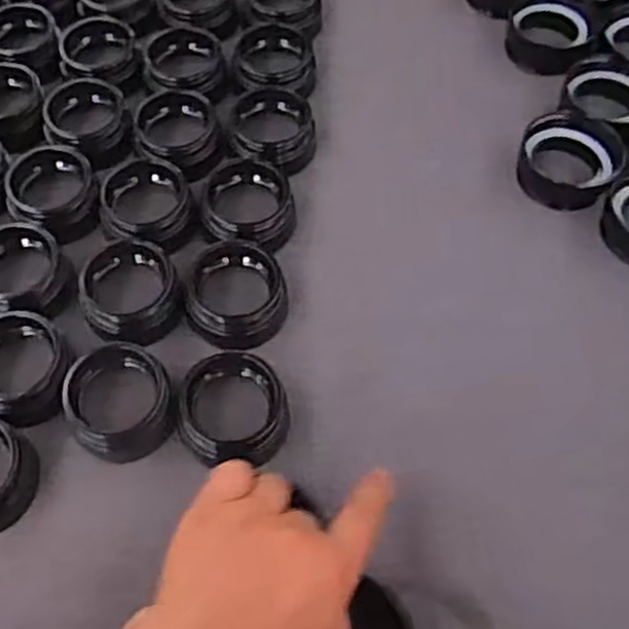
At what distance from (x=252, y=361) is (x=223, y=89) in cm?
25.4

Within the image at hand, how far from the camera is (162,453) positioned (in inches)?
18.35

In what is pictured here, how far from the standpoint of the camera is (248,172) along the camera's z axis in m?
0.53

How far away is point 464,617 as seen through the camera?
0.43 meters

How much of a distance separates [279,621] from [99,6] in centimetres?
52.5

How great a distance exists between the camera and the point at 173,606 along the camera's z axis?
328 millimetres

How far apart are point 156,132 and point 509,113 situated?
270mm

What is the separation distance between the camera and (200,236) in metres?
0.53

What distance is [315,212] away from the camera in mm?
556

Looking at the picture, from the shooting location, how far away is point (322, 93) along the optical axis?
61.7cm

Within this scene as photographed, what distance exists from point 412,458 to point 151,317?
0.613ft

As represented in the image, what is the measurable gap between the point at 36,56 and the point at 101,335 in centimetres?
27.7

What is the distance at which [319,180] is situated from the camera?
572 millimetres

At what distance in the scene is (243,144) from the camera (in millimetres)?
567

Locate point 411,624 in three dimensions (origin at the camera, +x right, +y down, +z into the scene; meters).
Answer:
(0.048, 0.159, 0.408)

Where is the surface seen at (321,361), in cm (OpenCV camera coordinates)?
(0.2, 2.9, 49.8)

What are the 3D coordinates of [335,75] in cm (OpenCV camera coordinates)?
(1.5, -19.5, 62.4)
